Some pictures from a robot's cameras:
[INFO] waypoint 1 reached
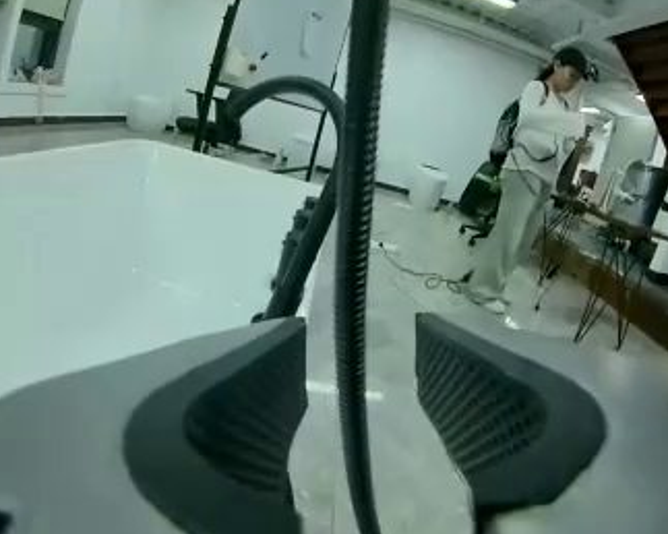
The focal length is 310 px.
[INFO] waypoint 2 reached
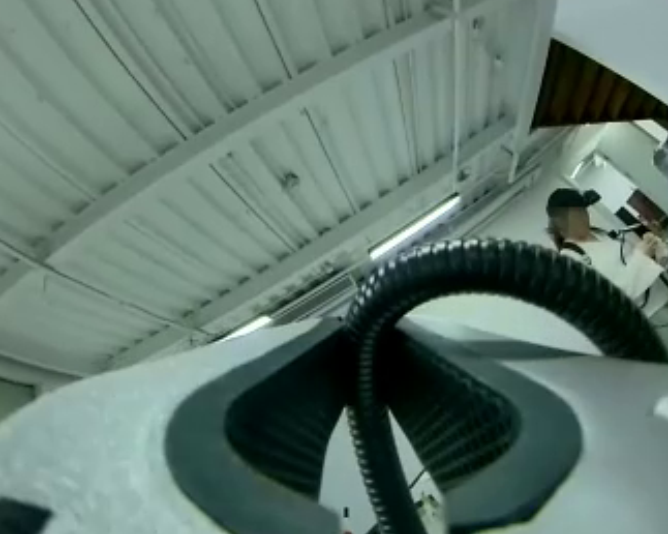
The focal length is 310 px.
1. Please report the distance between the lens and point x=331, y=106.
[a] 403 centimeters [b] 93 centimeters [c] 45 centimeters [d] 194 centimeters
d
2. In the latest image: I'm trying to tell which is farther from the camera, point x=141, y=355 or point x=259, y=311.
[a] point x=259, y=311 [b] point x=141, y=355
a
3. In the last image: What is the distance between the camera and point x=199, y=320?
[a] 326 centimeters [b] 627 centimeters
a
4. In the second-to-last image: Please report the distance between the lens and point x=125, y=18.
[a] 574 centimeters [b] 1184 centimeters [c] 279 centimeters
c
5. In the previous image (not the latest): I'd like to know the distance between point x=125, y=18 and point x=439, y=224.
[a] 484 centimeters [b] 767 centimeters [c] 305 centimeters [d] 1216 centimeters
a
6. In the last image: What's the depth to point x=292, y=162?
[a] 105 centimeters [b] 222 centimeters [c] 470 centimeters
b
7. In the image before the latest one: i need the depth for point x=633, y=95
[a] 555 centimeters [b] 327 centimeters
b
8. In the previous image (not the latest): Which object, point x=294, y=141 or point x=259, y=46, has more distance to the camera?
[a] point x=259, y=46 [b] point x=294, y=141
b
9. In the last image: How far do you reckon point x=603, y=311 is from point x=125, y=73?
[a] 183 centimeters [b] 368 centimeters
a
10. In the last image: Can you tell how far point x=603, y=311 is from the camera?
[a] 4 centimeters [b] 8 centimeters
b
